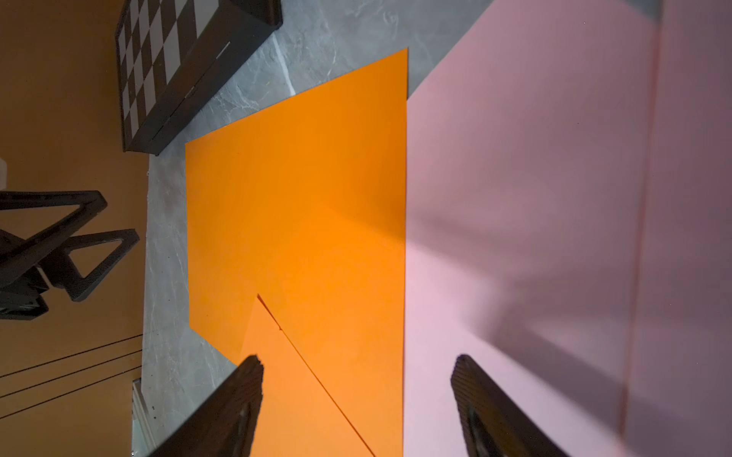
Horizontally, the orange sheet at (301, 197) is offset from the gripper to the left.
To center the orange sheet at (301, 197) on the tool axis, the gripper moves 4.1 cm left and 2.2 cm up.
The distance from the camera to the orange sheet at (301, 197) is 18.0 cm.
